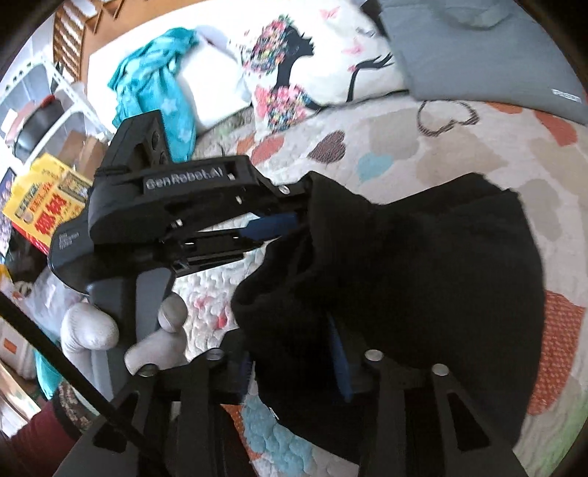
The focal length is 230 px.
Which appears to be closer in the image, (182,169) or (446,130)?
(182,169)

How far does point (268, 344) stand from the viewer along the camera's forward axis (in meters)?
0.102

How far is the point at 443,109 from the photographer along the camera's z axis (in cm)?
22.8

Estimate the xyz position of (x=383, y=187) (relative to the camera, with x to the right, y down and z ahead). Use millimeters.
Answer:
(105, -75, 234)

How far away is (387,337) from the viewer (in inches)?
4.92

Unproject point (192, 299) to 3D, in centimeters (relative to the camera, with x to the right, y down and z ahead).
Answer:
(-14.4, 6.8, 30.5)

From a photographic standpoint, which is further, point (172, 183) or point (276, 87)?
point (276, 87)

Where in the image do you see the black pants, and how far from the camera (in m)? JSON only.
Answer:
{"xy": [423, 279], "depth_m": 0.132}

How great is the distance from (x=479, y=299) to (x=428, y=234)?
0.062m

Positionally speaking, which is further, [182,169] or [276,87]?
[276,87]

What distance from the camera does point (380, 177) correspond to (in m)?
0.245

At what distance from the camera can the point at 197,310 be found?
0.936 ft

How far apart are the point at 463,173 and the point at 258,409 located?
0.307 meters

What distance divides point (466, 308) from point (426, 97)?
339 millimetres

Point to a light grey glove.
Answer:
[93, 328]

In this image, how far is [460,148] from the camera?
0.188 meters

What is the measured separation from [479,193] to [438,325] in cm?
11.6

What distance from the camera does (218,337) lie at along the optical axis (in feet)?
0.783

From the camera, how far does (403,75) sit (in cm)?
25.6
